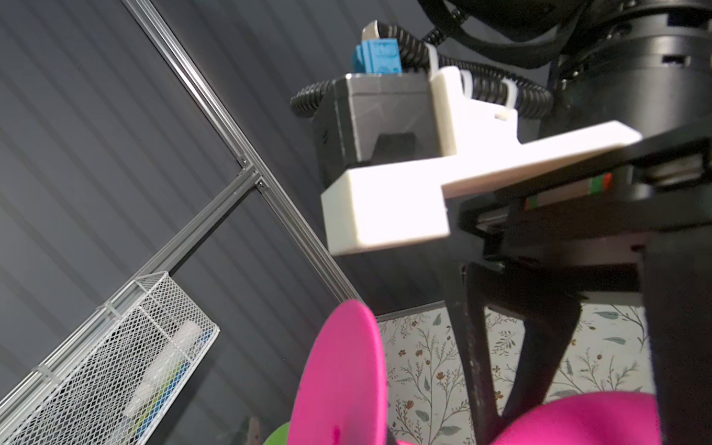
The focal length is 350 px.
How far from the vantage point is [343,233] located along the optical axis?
0.319 ft

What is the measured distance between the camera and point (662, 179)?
0.108 metres

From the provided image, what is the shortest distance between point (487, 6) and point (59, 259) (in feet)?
1.796

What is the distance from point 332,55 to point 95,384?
58.5 centimetres

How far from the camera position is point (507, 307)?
16.5 centimetres

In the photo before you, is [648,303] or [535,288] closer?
[648,303]

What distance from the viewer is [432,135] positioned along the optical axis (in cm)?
10.3

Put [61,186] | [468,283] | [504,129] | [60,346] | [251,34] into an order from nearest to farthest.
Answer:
[504,129]
[468,283]
[60,346]
[61,186]
[251,34]

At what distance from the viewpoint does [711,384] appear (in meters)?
0.086

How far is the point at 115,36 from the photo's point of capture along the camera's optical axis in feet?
2.002

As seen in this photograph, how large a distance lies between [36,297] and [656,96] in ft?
1.907

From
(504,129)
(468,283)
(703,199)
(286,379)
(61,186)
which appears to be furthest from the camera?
(286,379)

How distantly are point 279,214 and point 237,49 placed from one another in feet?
1.123

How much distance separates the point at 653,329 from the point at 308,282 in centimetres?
78.9

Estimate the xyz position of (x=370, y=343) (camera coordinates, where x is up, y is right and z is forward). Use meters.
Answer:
(-0.025, 0.003, 0.080)

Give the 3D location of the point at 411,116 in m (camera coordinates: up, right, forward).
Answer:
(0.027, 0.014, 0.101)

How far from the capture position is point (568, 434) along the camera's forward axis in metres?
0.105

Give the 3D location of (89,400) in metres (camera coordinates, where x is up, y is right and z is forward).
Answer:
(-0.183, -0.292, 0.345)

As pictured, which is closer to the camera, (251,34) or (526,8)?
(526,8)

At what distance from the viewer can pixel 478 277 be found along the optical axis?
16.3cm

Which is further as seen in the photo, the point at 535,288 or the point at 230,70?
the point at 230,70

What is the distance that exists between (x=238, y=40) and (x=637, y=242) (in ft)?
2.356

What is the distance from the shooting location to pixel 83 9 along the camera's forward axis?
0.574 metres
